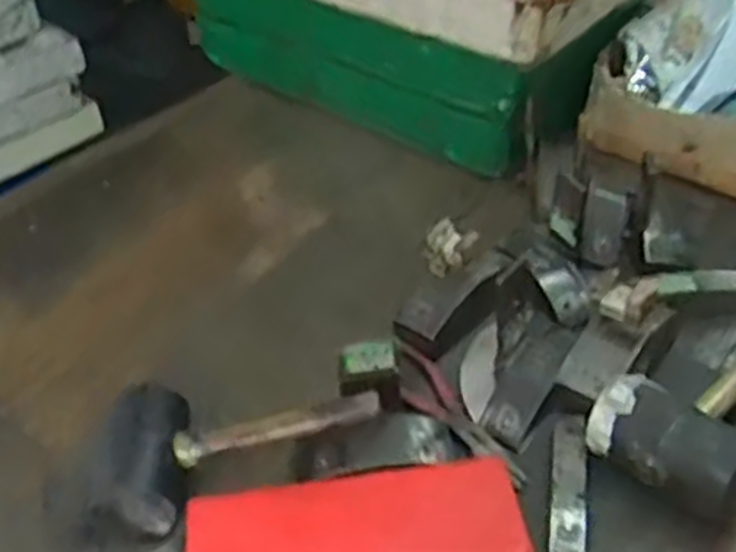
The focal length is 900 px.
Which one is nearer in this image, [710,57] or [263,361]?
[263,361]

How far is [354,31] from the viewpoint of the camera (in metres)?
1.115

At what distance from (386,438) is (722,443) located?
0.260 meters

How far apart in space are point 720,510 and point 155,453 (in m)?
0.456

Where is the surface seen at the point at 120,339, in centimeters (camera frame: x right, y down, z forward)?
(-22.7, 5.8, 82.0)

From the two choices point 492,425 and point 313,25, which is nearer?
point 492,425

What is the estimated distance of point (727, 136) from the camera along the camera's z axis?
1.022 m

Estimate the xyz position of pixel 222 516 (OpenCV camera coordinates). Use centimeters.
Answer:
(-11.2, 18.6, 69.3)

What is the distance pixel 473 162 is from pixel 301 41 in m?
0.279

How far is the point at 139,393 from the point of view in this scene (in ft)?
2.418

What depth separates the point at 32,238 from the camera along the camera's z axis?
3.543 feet

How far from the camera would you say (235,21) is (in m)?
1.220

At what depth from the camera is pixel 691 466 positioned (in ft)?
2.227

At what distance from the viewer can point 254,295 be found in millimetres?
823

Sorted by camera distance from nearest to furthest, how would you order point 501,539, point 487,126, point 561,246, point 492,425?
point 501,539
point 492,425
point 561,246
point 487,126

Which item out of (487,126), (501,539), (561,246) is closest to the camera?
(501,539)

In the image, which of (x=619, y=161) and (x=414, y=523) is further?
(x=619, y=161)

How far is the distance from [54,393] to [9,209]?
13.12 inches

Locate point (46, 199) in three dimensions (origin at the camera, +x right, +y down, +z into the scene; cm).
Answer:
(-39.0, -9.3, 108.1)

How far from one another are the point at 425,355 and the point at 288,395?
0.133m

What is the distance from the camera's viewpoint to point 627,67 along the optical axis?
1.207 metres

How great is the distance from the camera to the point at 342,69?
116.6cm

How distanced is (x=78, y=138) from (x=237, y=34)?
1.437m
